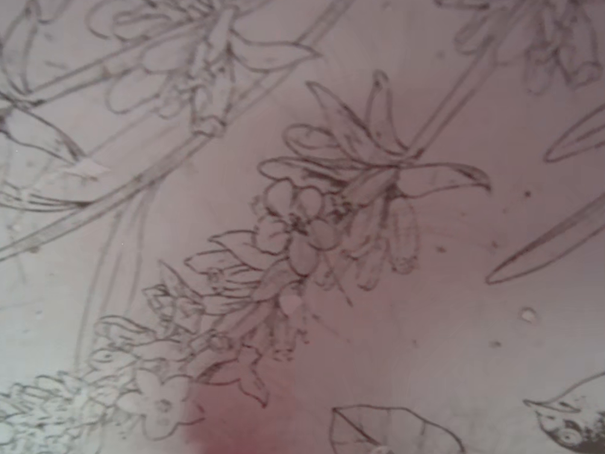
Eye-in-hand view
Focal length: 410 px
what is distance of the surface at (337, 281) to the camera
A rough figure will do. -> Roughly 11 centimetres.
Find the depth of the surface at (100, 404). A rough figure will do. -> Roughly 10 centimetres.
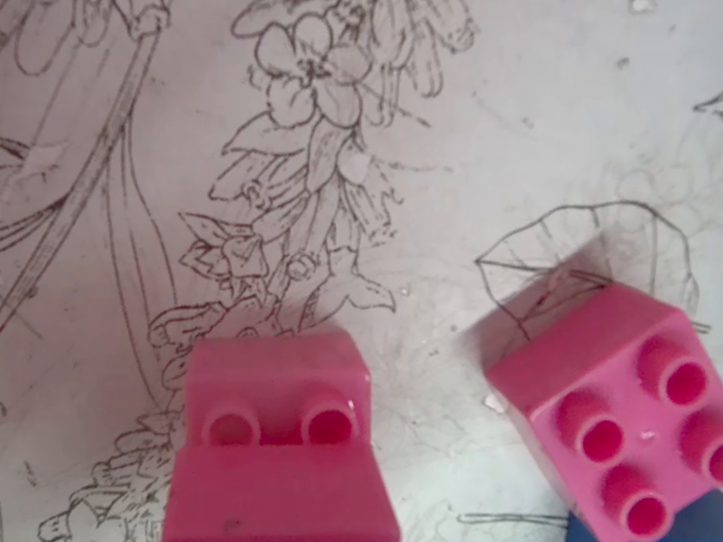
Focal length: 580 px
what is distance of the surface at (643, 332) to the camera
A rough figure will do. -> Roughly 11 centimetres.
Find the depth of the surface at (483, 529). A rough figure will do. -> Roughly 13 centimetres.
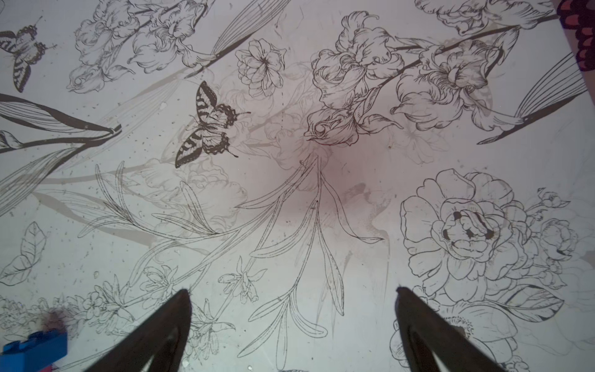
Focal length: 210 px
what is distance of the surface at (135, 30) to the camera
A rough figure will do. -> Roughly 25 centimetres.
Find the depth of the surface at (502, 37). A rough figure will do. -> Roughly 20 centimetres.
